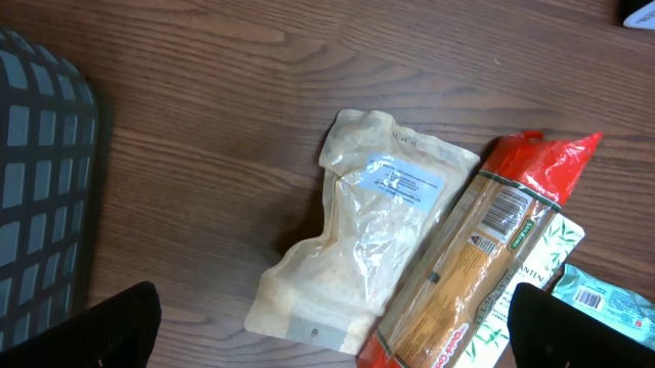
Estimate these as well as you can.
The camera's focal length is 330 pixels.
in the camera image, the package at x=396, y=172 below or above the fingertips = above
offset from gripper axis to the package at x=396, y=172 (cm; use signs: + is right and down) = +6, +4
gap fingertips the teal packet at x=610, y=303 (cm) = 38
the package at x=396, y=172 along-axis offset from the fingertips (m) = 0.19
